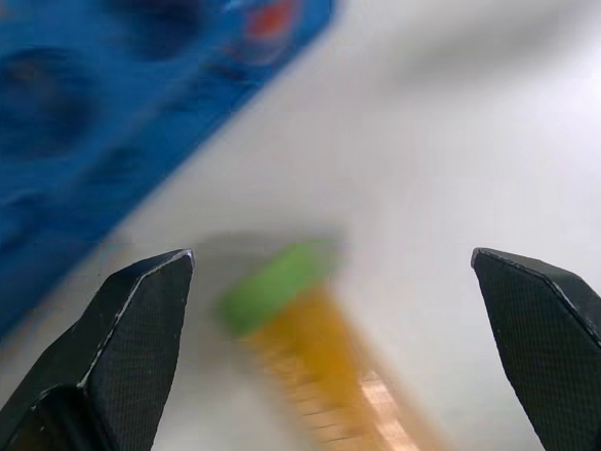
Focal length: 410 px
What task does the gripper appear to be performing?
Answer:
Possibly approaching a tube to grasp it
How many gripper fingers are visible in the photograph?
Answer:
Two
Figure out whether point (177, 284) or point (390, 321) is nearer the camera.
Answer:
point (177, 284)
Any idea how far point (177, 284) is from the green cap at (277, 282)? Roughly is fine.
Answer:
1 in
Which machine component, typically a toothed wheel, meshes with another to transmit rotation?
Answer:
A gear
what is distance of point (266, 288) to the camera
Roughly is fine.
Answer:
4 in
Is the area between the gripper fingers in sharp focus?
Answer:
No, it is blurry
